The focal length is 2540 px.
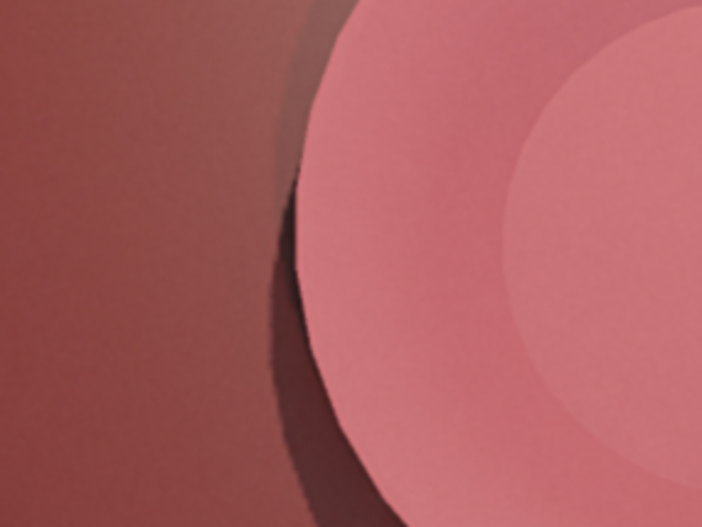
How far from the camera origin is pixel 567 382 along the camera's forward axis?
412mm

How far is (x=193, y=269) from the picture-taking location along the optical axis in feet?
1.39

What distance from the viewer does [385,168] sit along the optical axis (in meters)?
0.41

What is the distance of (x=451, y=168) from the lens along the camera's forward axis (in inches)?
16.36

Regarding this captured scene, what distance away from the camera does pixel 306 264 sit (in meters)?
0.40

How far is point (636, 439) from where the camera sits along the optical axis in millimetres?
410

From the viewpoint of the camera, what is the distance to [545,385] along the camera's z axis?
41.2 centimetres

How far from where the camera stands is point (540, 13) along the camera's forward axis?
420mm
